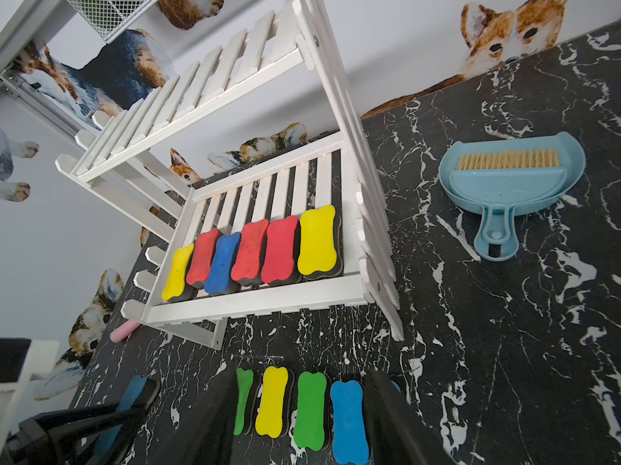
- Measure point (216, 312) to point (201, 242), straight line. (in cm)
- 9.8 cm
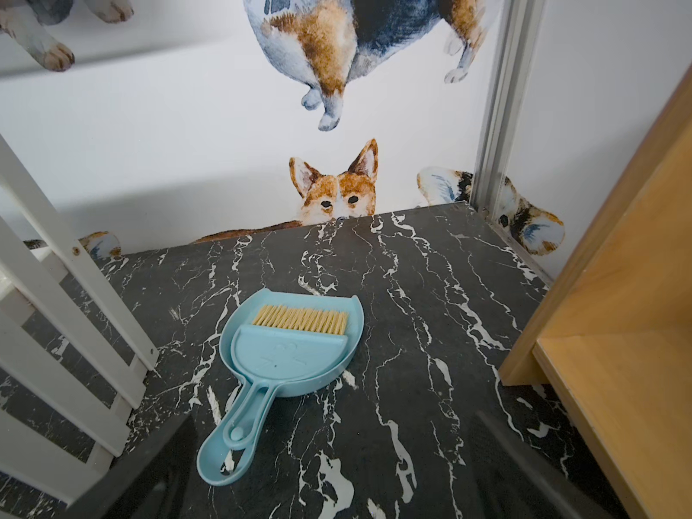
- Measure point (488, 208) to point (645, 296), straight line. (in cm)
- 33.3 cm
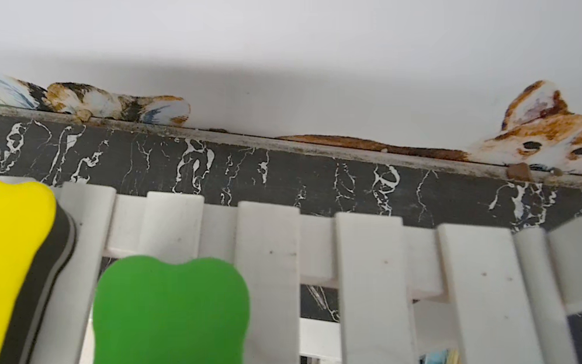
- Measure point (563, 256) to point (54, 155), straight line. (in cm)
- 47.4 cm
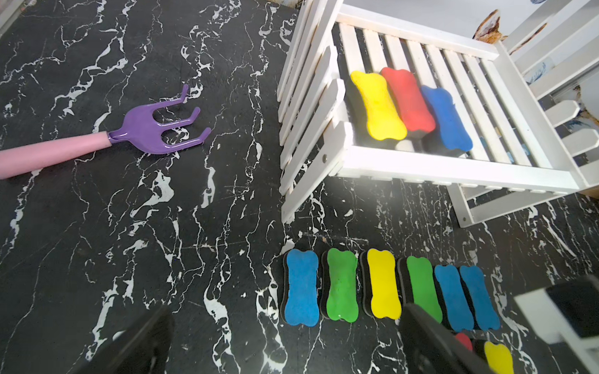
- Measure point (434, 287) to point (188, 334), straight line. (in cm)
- 28.3 cm
